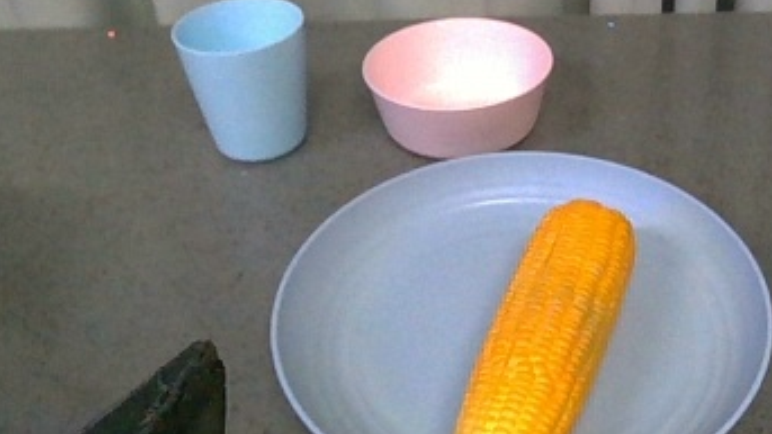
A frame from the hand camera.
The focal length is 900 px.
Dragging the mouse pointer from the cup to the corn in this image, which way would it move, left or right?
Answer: Right.
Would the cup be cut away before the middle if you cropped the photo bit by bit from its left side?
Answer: Yes.
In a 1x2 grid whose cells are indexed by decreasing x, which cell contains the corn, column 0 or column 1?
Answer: Column 0.
